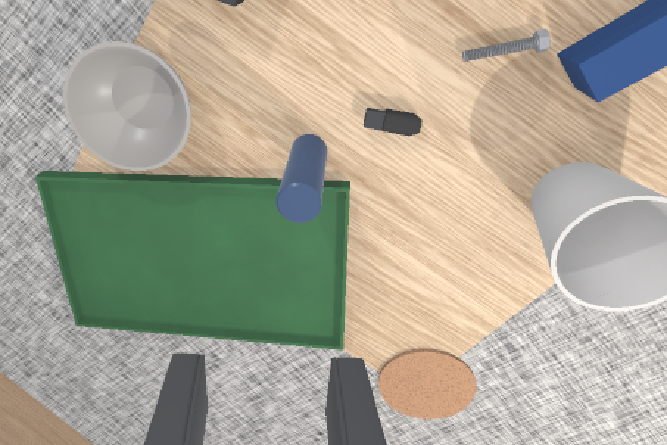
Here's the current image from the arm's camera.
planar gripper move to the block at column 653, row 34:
right by 22 centimetres; up by 5 centimetres
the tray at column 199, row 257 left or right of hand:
left
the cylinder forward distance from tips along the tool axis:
17 centimetres
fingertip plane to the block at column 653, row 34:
19 centimetres
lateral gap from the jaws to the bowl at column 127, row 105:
left by 12 centimetres
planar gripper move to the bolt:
right by 15 centimetres; up by 4 centimetres
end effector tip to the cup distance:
32 centimetres
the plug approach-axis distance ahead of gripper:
23 centimetres
